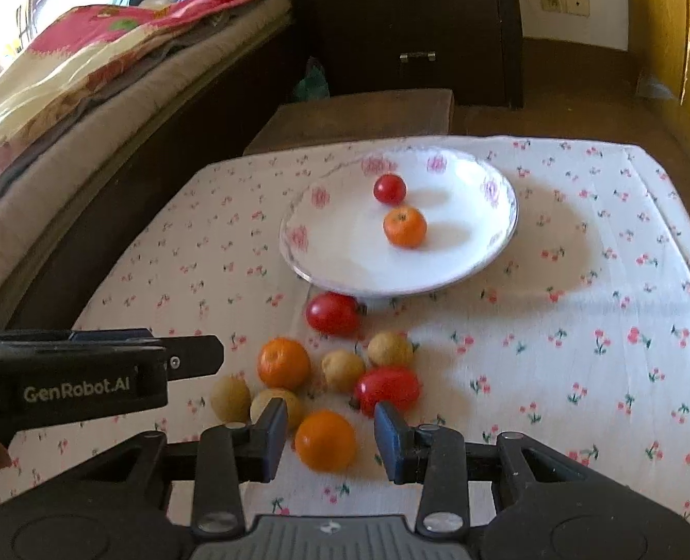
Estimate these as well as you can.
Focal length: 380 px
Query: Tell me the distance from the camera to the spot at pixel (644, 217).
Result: 25.7 cm
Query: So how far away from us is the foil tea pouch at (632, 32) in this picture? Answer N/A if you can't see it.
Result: N/A
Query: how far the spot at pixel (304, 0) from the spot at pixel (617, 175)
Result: 87.3 cm
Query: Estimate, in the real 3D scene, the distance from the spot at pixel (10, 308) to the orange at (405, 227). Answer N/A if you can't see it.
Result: 40.3 cm
